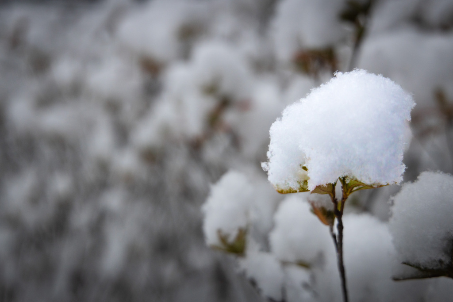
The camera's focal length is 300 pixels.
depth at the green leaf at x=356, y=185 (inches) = 5
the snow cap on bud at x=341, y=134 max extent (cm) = 6
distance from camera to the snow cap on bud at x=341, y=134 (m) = 0.11
